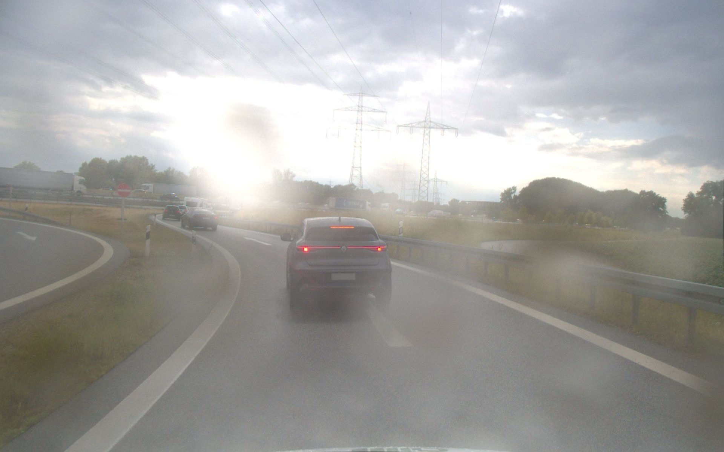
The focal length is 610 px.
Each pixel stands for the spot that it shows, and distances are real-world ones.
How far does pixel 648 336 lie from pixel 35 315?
343 inches

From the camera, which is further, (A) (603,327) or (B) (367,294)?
(B) (367,294)

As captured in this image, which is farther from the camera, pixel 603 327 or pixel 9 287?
pixel 9 287

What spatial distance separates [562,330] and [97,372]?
5874 mm

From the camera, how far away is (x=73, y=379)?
6.08 meters

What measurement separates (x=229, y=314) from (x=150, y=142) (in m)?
27.2

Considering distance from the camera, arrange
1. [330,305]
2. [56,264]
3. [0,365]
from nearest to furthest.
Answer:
[0,365] < [330,305] < [56,264]

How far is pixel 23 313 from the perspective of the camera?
8890 millimetres

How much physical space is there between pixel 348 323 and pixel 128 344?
326 cm

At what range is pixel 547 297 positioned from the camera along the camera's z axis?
11.7 m

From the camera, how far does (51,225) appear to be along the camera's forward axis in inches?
1608

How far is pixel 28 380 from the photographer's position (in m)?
5.71

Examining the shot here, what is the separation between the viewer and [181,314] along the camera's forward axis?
33.8 ft

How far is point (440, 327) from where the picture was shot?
847cm

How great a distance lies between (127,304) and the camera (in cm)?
990

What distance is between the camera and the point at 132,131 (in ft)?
112

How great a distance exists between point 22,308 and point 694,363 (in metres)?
9.21

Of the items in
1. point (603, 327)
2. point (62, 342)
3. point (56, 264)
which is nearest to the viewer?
point (62, 342)

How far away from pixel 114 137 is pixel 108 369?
3022 cm

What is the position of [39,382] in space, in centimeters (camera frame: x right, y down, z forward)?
(-305, 143, 567)

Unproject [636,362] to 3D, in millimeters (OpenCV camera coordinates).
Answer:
(2888, 1438, 6538)

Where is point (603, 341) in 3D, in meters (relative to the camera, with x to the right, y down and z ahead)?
(2.95, 1.42, 7.63)

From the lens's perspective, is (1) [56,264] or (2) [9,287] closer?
(2) [9,287]
